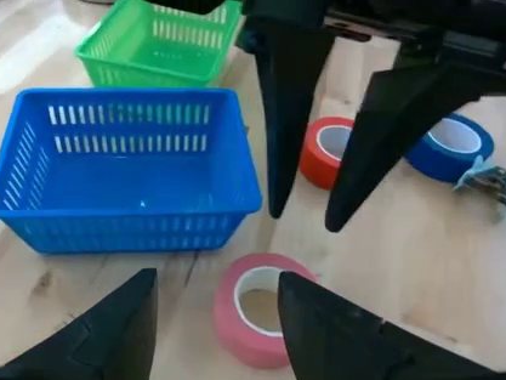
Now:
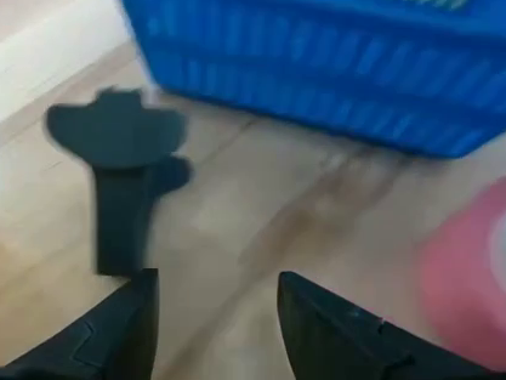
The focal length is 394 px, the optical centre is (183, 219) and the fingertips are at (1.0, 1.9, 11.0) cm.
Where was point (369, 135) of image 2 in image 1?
[171, 249]
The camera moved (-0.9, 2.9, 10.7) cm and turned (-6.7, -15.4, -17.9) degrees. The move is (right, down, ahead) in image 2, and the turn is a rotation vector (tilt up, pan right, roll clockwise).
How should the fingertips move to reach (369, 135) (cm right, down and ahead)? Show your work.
In image 1: (171, 249)
Lens distortion: small
With the camera's turn undone = (171, 249) rotated by (6.7, 15.4, 17.9) degrees = (275, 215)
Disparity in x = 275 − 369 = -94 px
Pixels from centre = 275 − 183 = 92 px
Depth = (focal length × move right − pixels from centre × move ahead) / disparity = (394 × (-0.9) − 92 × 10.7) / (-94) = (-354.6 − 984.4) / (-94) = -1339 / (-94) = 14.2 cm
Right of the camera = (x − centre x) × depth / focal length = (369 − 183) × 14.2 / 394 = 6.7 cm
Down from the camera = (y − centre y) × depth / focal length = (135 − 219) × 14.2 / 394 = -3.0 cm
From the fingertips = (right, down, depth) − fingertips = (6.7, -3.0, 14.2) − (1.0, 1.9, 11.0) = (5.7, -4.9, 3.2) cm
If I closed now, would that point be between the fingertips? no
